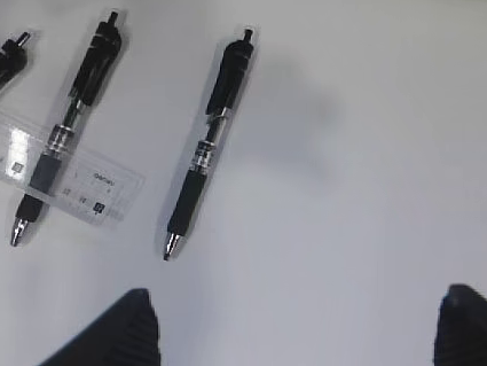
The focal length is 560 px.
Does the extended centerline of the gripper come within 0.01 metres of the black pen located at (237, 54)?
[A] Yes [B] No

B

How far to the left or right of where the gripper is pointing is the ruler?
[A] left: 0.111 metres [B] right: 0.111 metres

A

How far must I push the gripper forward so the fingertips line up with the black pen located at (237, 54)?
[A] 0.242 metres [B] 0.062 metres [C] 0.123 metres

A

